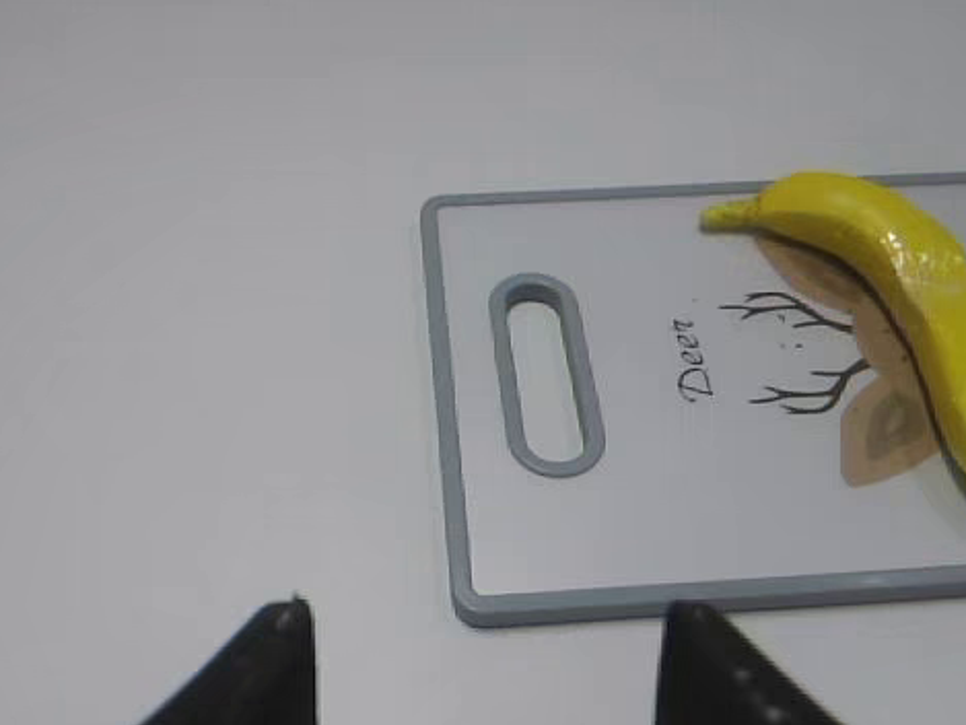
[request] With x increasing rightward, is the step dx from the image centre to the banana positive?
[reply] Yes
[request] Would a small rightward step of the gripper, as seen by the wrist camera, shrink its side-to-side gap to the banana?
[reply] Yes
